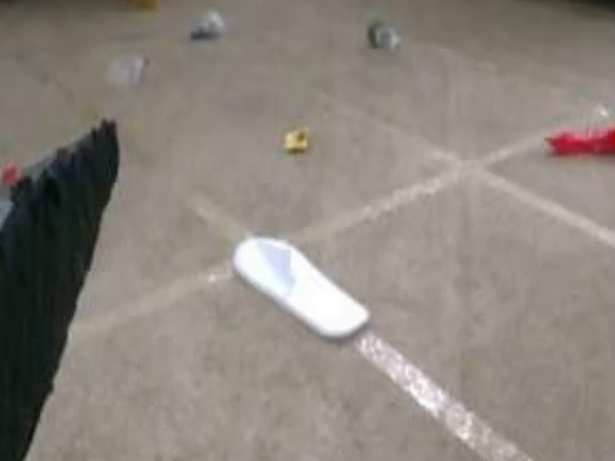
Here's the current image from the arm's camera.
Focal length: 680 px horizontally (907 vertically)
Measured from the camera, the white slipper @ [301, 287] is 1.07 m away.
In the real scene, the point at [113, 308] and the white slipper @ [301, 287] are separated by 0.28 m, point to point.
Between the point at [113, 308] and the point at [233, 124], the one that comes first in depth is the point at [113, 308].
The direct distance between the point at [409, 80] and the point at [418, 21] works out to 0.69 m.
The camera depth at the point at [514, 102] is 1.84 m.
When the point at [409, 80] and the point at [418, 21] are compared by distance to the camera, the closer is the point at [409, 80].
